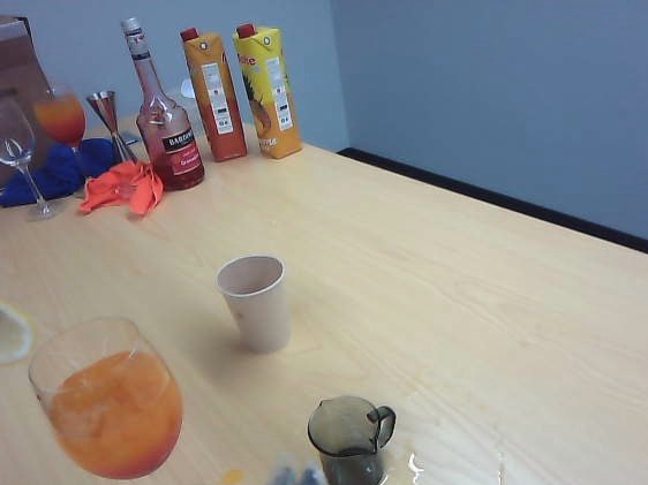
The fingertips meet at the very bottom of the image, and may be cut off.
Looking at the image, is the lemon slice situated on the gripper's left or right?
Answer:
left
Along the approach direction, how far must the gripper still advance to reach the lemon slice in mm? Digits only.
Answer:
159
